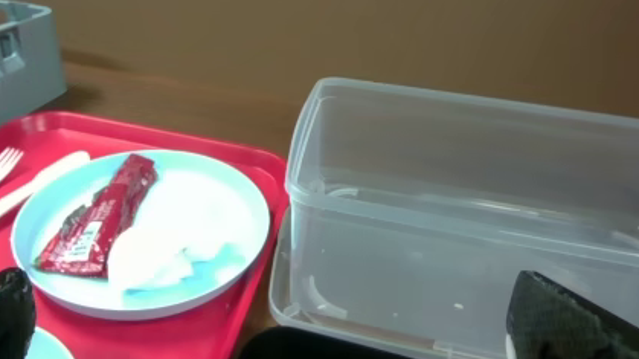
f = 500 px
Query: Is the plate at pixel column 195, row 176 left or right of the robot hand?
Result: Left.
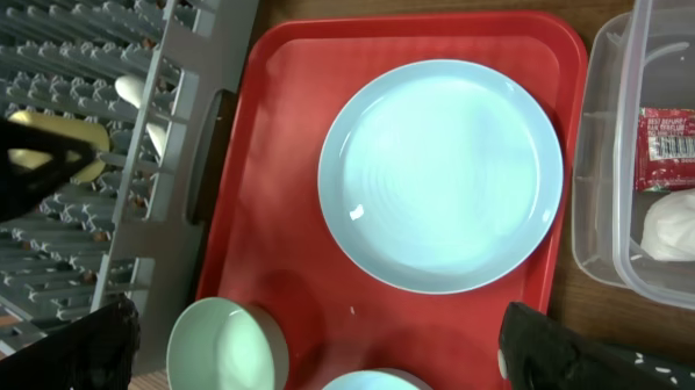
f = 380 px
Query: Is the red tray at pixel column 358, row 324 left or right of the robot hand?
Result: Right.
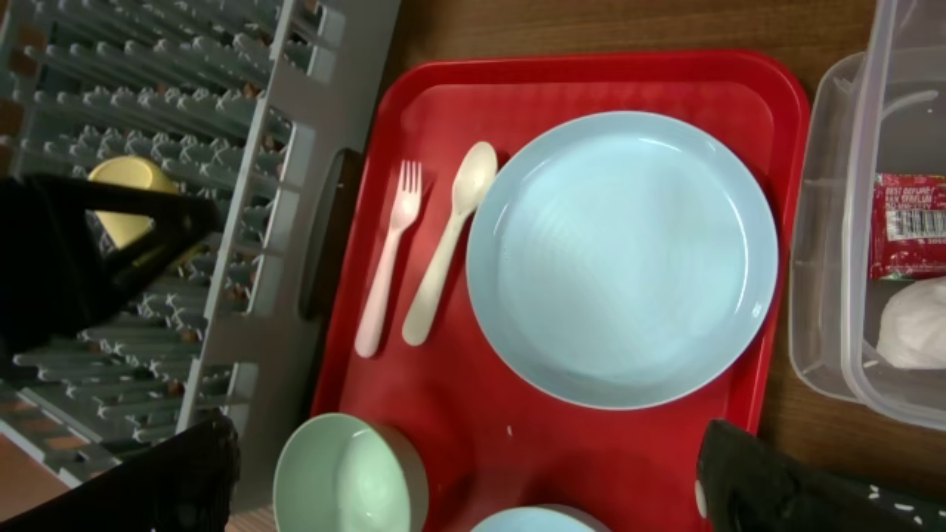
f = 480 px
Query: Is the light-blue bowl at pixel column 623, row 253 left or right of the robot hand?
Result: Right.
